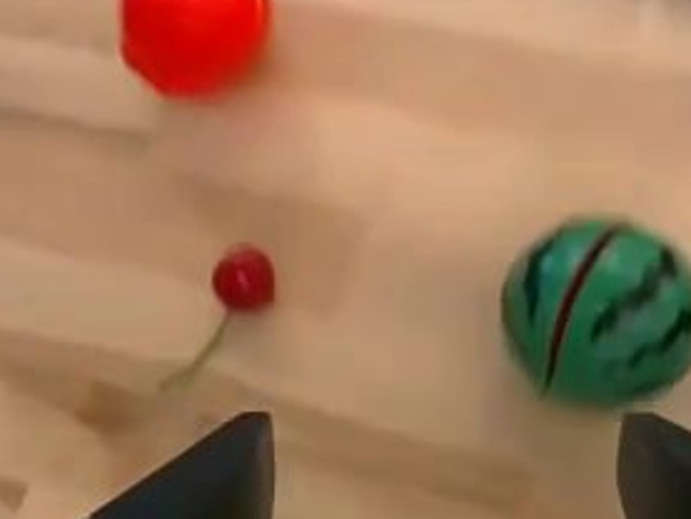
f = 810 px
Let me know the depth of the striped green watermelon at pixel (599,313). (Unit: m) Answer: It's about 0.231 m away.
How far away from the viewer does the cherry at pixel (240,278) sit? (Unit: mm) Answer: Looks like 299 mm.
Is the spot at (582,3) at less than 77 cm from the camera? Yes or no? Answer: yes
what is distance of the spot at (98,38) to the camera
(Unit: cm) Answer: It's 36.5 cm away.
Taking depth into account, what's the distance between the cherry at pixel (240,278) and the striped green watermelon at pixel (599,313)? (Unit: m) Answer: About 0.131 m apart.
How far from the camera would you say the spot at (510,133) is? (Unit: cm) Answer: It's about 31.4 cm away.
